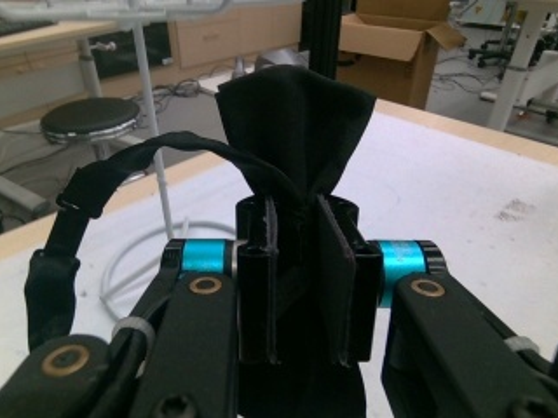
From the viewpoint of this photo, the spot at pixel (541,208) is 0.41 m away.
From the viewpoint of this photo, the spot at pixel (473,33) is 4.43 m away.
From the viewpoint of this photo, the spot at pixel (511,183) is 0.46 m away.
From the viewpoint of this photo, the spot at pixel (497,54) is 3.49 m away.
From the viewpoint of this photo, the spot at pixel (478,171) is 0.48 m away.
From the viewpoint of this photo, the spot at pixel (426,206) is 0.41 m away.
